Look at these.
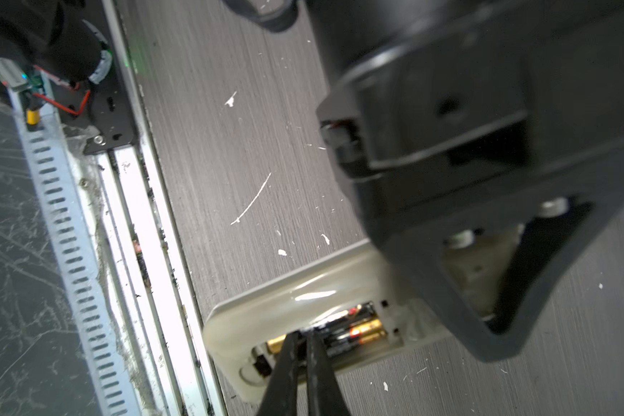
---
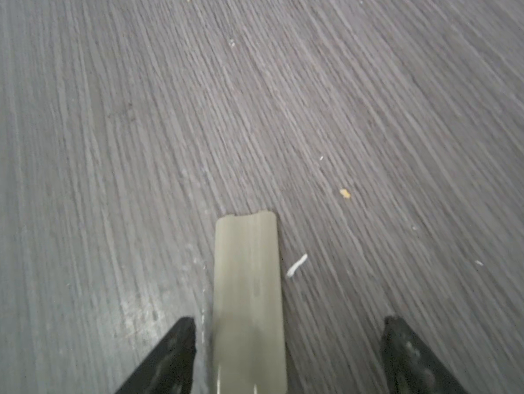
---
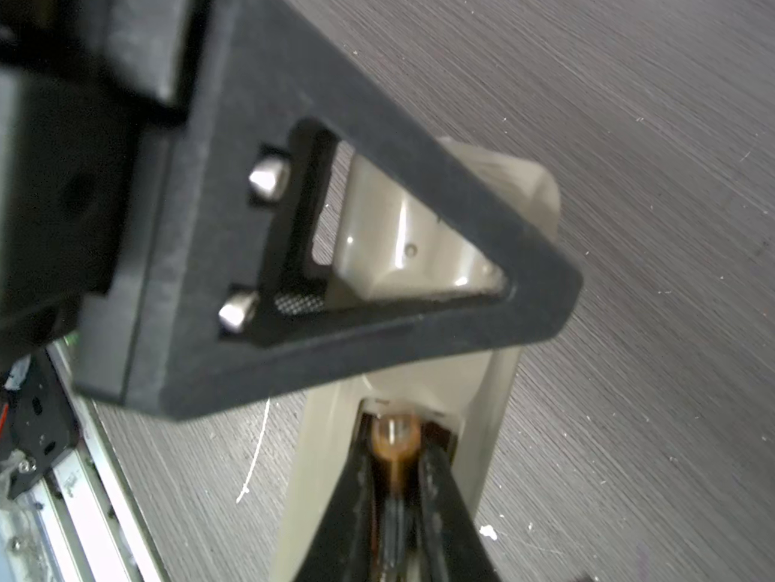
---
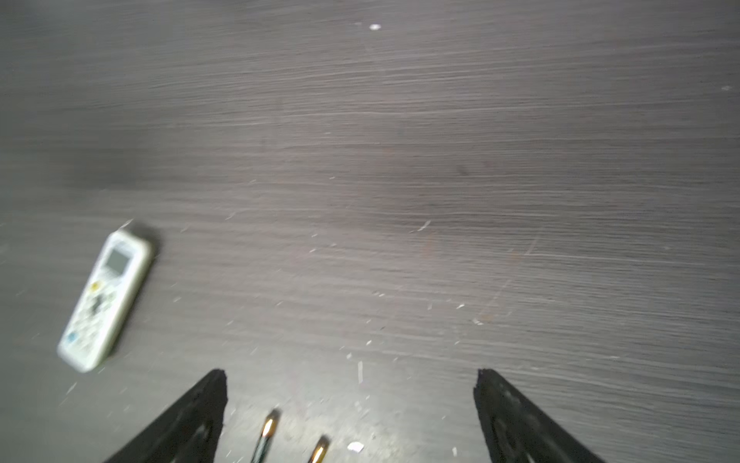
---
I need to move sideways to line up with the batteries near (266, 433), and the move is 8 cm left.
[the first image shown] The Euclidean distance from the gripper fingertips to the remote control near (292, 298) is 2 cm.
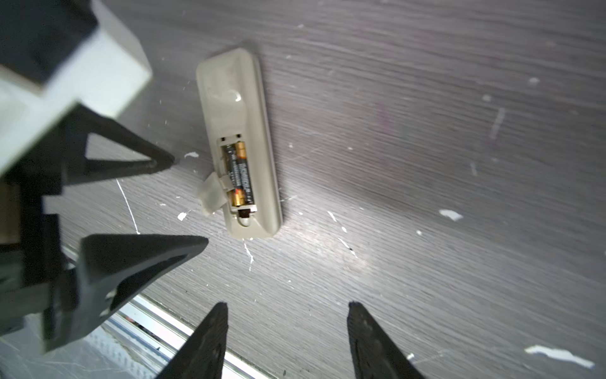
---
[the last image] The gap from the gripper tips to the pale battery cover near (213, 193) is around 11 cm.
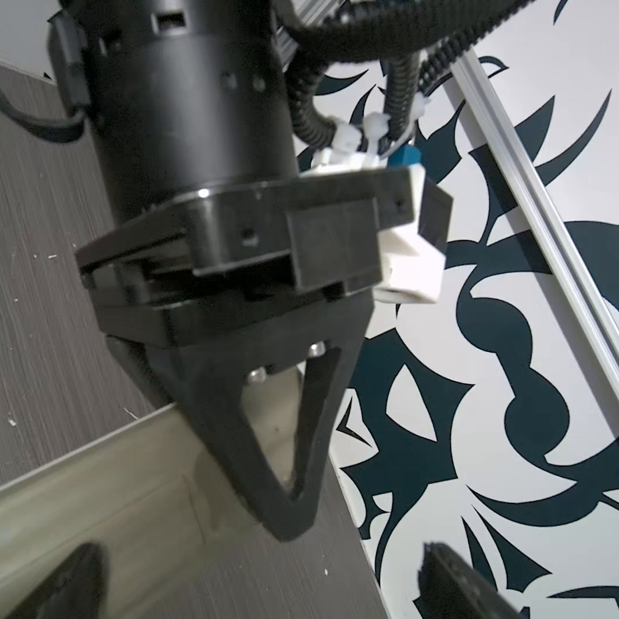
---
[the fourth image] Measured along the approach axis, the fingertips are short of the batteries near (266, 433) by 7 cm.
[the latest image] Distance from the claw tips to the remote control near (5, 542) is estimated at 6 cm.
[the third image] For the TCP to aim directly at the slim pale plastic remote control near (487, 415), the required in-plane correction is 2 cm right and 1 cm up.
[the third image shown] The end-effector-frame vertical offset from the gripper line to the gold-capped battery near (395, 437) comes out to 1 cm up.
